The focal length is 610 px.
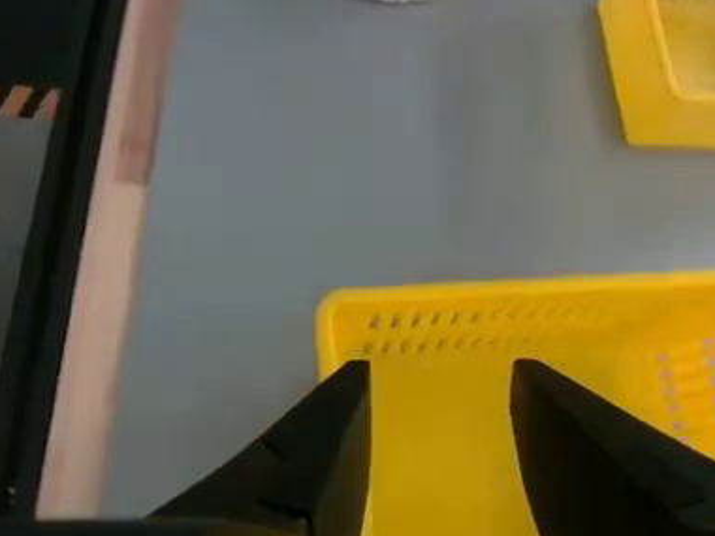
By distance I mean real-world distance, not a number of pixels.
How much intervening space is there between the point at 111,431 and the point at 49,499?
0.093 feet

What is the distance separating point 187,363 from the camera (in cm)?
23.1

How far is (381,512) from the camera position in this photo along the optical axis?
0.714 feet

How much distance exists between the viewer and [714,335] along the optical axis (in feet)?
0.689

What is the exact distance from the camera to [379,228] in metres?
0.258

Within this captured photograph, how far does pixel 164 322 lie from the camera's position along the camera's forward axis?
23.5 centimetres

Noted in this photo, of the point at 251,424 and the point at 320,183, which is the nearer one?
the point at 251,424

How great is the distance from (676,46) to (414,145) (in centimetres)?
16.1

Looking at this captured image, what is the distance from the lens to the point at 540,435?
0.087 metres

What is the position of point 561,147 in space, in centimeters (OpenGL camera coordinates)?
(9.6, 5.6, -28.3)

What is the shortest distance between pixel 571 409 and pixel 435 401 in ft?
0.508

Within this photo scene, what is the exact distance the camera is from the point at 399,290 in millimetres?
189

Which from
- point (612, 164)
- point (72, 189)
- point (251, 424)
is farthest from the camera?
point (612, 164)

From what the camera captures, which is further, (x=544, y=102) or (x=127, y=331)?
(x=544, y=102)

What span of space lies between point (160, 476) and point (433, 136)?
0.178 m

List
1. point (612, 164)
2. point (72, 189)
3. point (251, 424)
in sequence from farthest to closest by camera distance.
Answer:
point (612, 164) > point (72, 189) > point (251, 424)

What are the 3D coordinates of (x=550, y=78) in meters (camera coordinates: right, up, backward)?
(0.094, 0.092, -0.295)

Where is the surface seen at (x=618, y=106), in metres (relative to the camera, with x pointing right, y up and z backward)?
(0.128, 0.079, -0.295)

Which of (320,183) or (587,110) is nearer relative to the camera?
(320,183)

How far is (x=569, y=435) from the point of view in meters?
0.077

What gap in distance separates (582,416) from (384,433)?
156 millimetres

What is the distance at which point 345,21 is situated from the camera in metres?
0.292

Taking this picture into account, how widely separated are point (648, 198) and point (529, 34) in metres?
0.100
